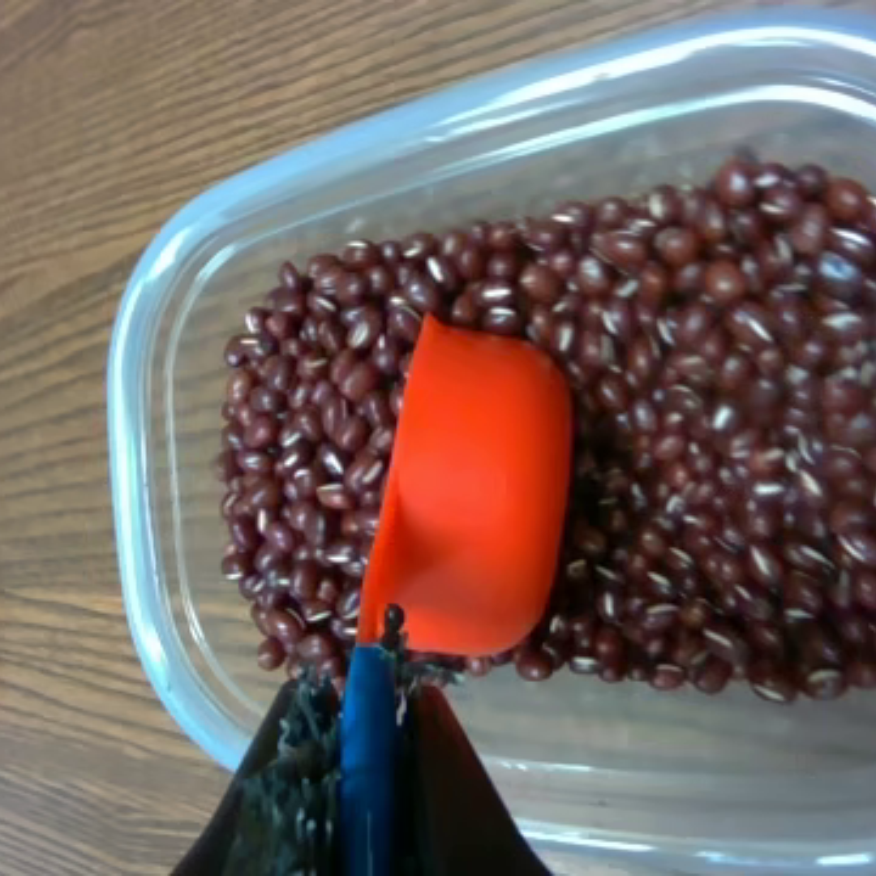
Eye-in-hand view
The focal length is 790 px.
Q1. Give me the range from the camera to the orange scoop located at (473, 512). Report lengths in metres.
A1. 0.127 m

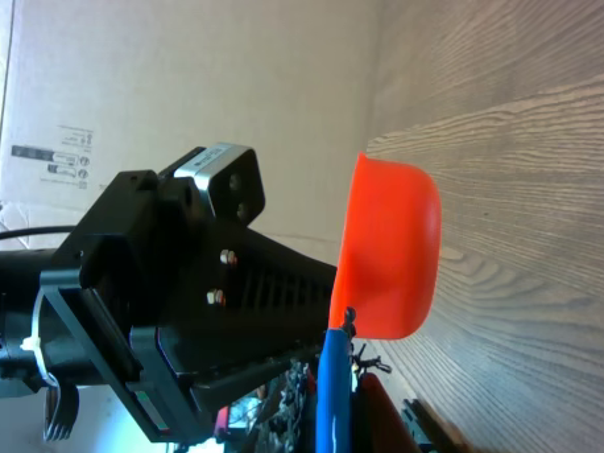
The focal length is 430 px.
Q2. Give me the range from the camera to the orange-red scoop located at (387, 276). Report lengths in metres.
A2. 0.135 m

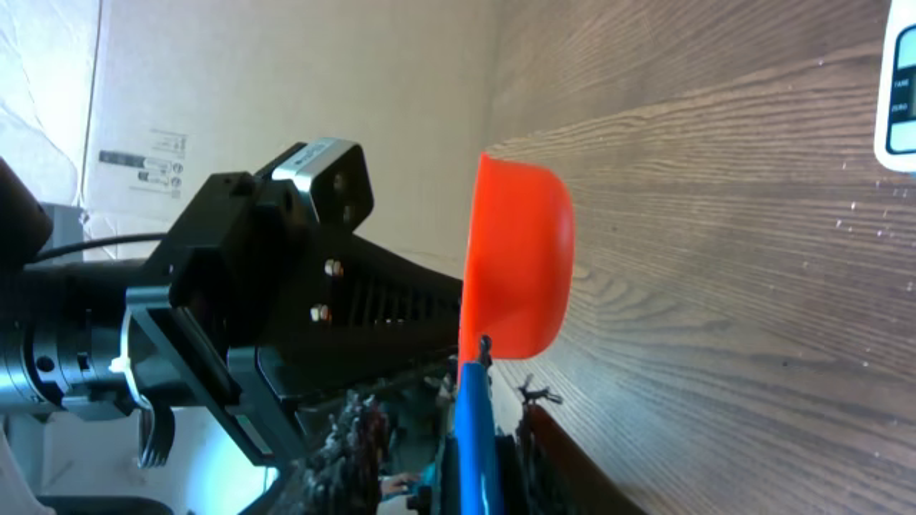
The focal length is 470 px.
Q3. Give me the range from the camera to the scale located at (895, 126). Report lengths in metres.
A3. 0.212 m

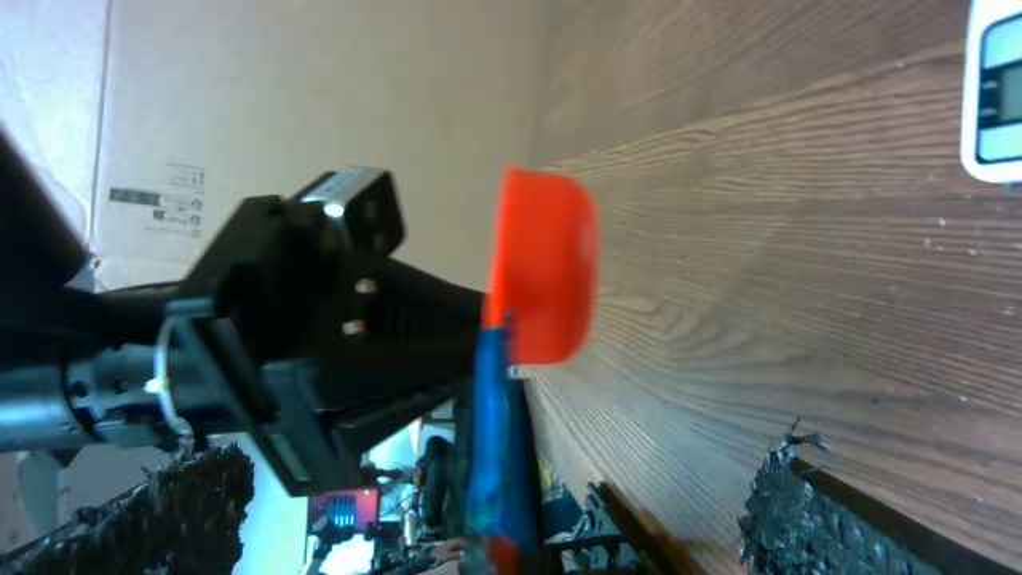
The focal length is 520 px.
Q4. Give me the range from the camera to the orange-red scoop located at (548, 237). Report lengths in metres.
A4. 0.153 m

